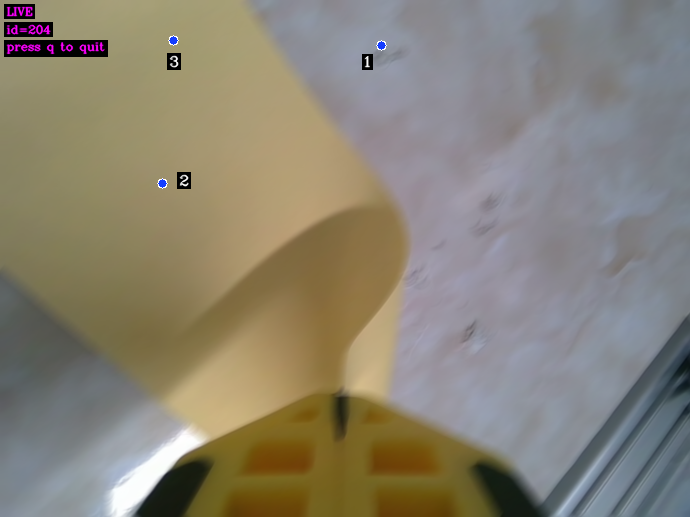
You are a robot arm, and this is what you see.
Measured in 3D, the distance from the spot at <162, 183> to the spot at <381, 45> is 8.6 centimetres.
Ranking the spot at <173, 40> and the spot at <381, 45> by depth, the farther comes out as the spot at <381, 45>.
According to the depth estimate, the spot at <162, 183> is 11.8 centimetres from the camera.
